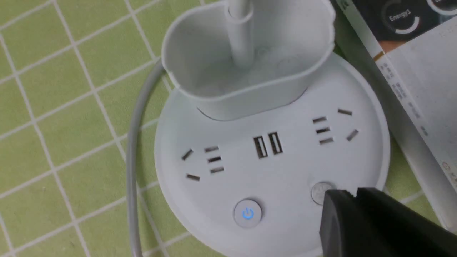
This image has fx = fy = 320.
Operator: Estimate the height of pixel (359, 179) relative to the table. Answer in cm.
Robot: 2.9
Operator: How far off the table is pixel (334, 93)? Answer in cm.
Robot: 3.0
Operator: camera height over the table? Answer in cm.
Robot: 21.1
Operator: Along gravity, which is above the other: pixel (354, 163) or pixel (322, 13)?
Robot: pixel (322, 13)
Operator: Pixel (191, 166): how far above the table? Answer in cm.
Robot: 3.0
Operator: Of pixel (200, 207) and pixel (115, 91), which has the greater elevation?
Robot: pixel (200, 207)
